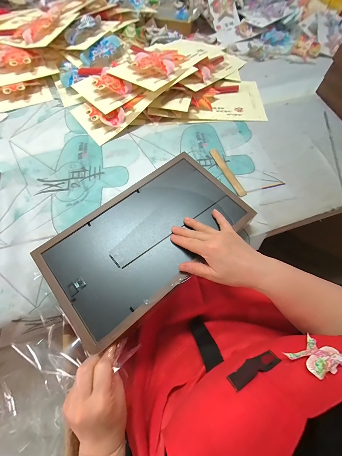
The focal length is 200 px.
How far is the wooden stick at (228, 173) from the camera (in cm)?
46.4
